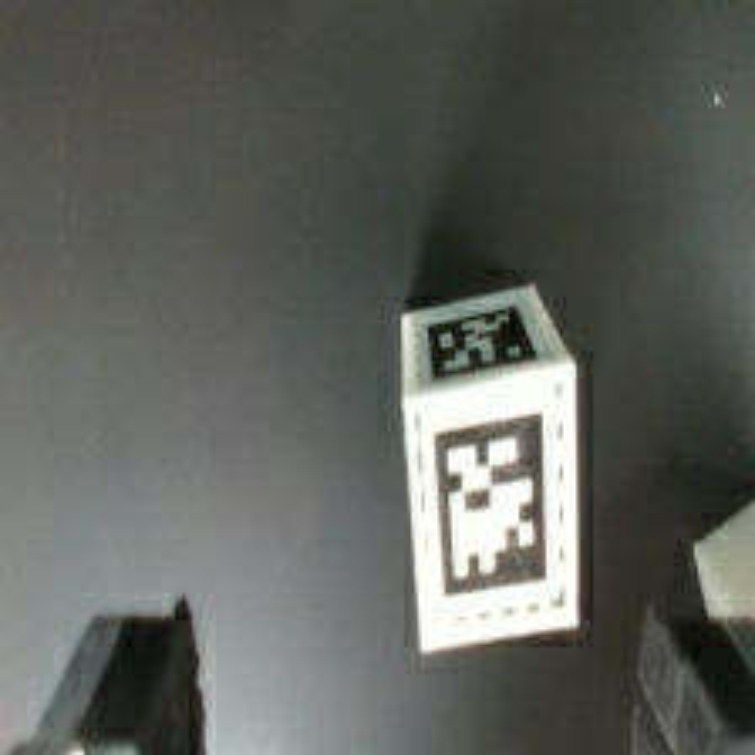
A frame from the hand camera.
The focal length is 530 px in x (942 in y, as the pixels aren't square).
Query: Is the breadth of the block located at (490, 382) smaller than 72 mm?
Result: yes
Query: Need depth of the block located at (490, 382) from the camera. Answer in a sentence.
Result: From the lens, the block located at (490, 382) is about 94 mm away.
